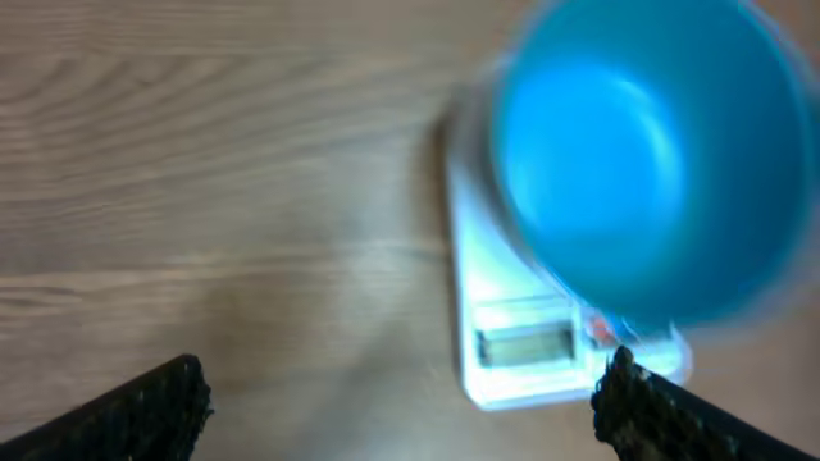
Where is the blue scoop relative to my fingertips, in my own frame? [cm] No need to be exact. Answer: Head 15 cm to the right, 1 cm up and 18 cm forward.
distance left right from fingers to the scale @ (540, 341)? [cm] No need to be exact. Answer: 8 cm to the right, more or less.
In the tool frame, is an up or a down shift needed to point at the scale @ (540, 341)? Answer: For pointing at the scale @ (540, 341), the required vertical shift in the end effector's frame is down.
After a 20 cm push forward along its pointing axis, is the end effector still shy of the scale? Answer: no
